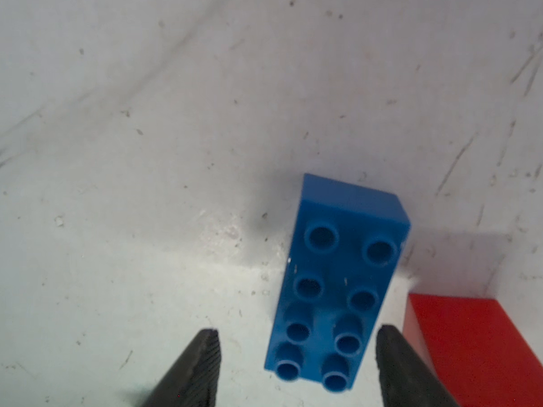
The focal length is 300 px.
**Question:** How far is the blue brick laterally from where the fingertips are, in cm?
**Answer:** right: 1.5 centimetres

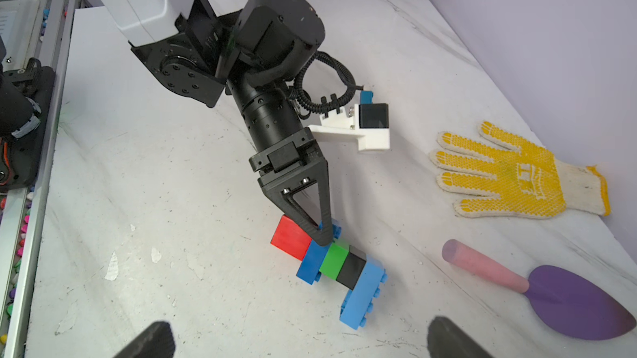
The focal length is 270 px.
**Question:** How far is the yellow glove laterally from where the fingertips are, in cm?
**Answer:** right: 32.1 centimetres

